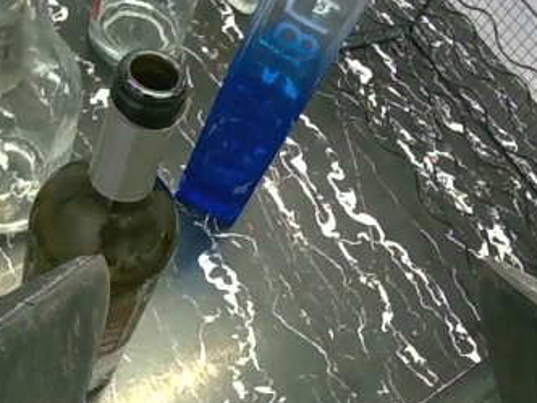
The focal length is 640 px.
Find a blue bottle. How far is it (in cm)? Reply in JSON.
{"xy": [275, 63], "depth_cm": 42.1}
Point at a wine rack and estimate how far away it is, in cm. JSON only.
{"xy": [531, 118], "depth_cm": 86.5}
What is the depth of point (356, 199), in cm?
65.1
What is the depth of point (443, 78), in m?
0.83
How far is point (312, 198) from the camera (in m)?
0.63
